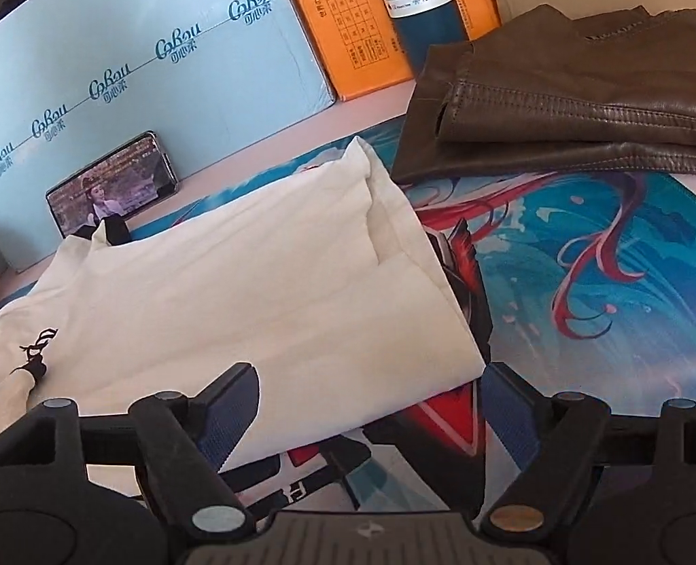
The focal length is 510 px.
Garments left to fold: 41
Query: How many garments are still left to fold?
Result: 41 garments
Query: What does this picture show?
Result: A gripper is in front of a pale piece of cloth on a colourful printed mat, with a folded brown leather-like item, a phone and some boxes behind it.
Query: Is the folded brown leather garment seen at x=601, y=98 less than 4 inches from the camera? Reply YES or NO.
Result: NO
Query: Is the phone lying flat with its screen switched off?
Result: No, it's propped up with its screen on.
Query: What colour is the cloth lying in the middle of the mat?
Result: Off-white
